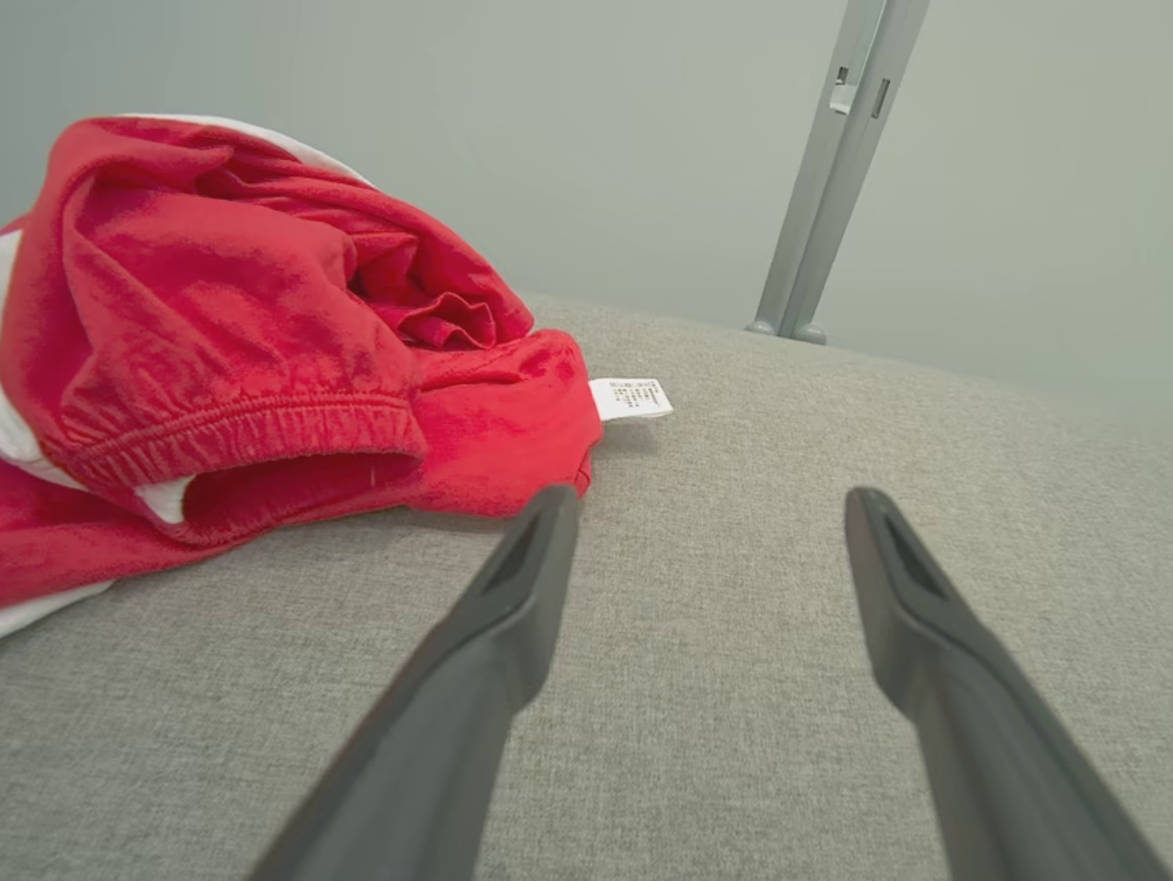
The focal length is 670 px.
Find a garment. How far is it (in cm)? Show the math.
Position in the image: (186, 356)
Edge pixels: (61, 136), (198, 560)
Apparent size = √((198 - 61)² + (560 - 136)²) = 446 px
True size ≈ 12.1 cm
Depth = focal length · true size / apparent size = 670 · 12.1 / 446 = 18.2 cm
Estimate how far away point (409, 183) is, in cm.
65.3
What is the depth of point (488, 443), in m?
0.237
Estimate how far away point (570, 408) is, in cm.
26.5
